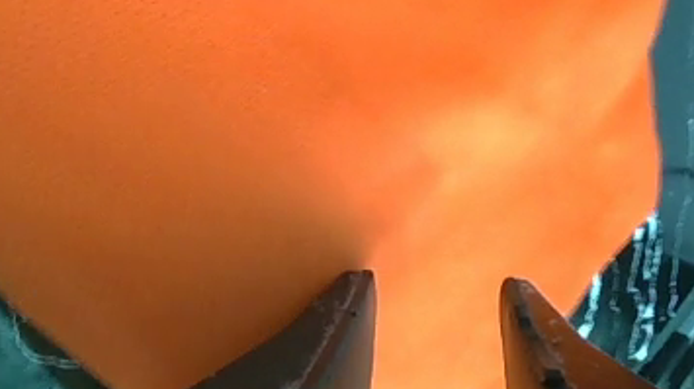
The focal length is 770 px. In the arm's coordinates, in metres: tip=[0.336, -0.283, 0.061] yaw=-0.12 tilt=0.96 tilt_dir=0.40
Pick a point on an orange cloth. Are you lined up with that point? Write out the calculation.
Orange cloth: pixel (212, 16)
Spot straight below the gripper: (339, 253)
Offset right in the picture: about -0.021 m
Offset up in the picture: about 0.053 m
Picture right, in the arm's axes = (cos(yaw), sin(yaw)) = (cos(-0.12), sin(-0.12)) = (0.993, -0.120)
Picture up, in the arm's axes = (-sin(yaw), cos(yaw)) = (0.120, 0.993)
Move = offset right * picture right + offset up * picture up = -0.021 * (0.993, -0.120) + 0.053 * (0.120, 0.993) = (-0.014, 0.055) m
New position = tip + move = (0.336, -0.283) + (-0.014, 0.055) = (0.322, -0.228) m
Length of the move = sqrt((-0.014)^2 + 0.055^2) = 0.057 m
Lined up (within 0.02 m)? 0.057 >= 0.02, so no
